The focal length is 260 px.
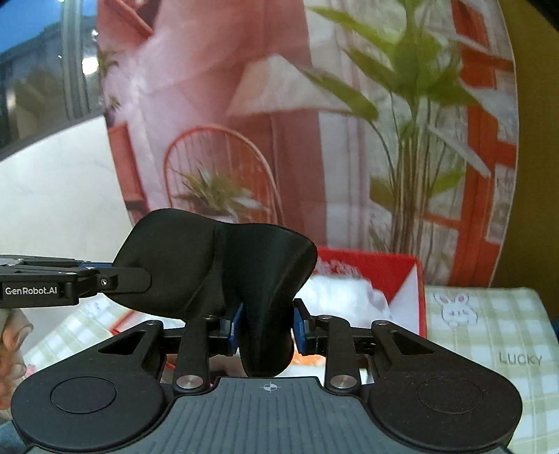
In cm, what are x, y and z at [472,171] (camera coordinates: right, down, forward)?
(37.3, -13.2, 35.0)

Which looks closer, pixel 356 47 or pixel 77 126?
pixel 356 47

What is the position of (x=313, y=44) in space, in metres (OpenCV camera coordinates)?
(0.091, -0.387, 0.390)

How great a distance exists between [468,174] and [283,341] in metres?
0.462

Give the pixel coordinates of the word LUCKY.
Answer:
(521,359)

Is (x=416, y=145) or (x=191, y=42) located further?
(x=191, y=42)

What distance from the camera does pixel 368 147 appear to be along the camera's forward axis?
1.464ft

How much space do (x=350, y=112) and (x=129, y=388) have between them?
1.676 ft

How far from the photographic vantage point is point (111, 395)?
4.5 cm

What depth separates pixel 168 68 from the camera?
57.9 centimetres

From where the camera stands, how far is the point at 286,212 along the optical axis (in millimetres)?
615

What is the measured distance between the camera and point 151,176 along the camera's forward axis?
0.823 meters

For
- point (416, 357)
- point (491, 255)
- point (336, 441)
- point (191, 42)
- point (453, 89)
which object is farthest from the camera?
point (191, 42)

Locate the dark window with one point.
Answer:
(35, 70)

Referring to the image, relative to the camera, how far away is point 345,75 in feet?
1.303

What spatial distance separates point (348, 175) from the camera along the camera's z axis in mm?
495

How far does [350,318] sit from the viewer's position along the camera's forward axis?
240 mm

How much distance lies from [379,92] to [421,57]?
0.373ft

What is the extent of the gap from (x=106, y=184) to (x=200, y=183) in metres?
0.645
